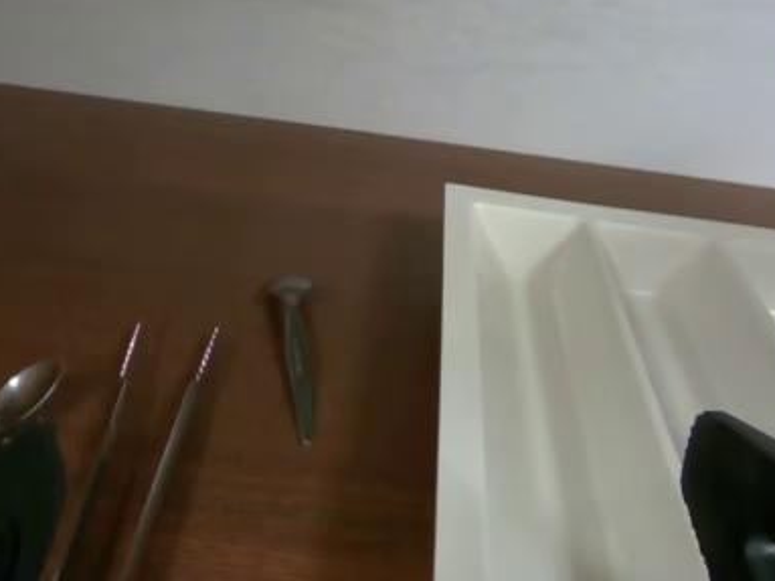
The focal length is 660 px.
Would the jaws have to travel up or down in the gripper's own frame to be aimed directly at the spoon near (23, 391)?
Down

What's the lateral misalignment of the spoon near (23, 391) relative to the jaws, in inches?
Left 6.5 inches

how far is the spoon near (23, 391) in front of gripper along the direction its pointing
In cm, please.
16.7 centimetres

